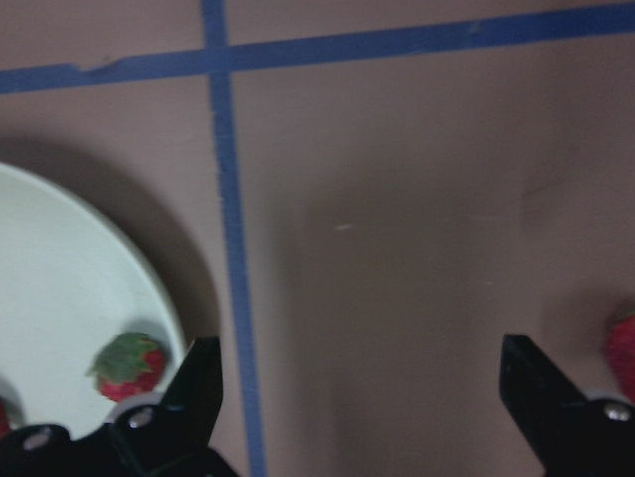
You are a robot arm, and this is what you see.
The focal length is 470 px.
Question: closer one? pixel 472,42 / pixel 465,407
Answer in a sentence.
Answer: Pixel 472,42 is nearer the lens.

Question: Find the real distance, not the image one, between pixel 472,42 and pixel 465,407. Tell me briefly.
Answer: Somewhere around 16.2 cm.

Question: depth from camera for pixel 40,185
Tell me briefly.
Answer: Around 18.7 cm.

Question: How far from the camera would you say pixel 273,152 is? Answer in a sentence.
Answer: The depth is 19.5 cm.

Question: distance from camera to pixel 260,327? Tell me briefly.
Answer: About 22.3 cm from the camera.

Question: How far is pixel 437,84 from pixel 563,127? Tell me briefly.
Answer: Straight line: 5.1 cm.

Question: Compute the depth of pixel 437,84 in camera coordinates. Answer in a sentence.
Answer: I'd say 17.7 cm.

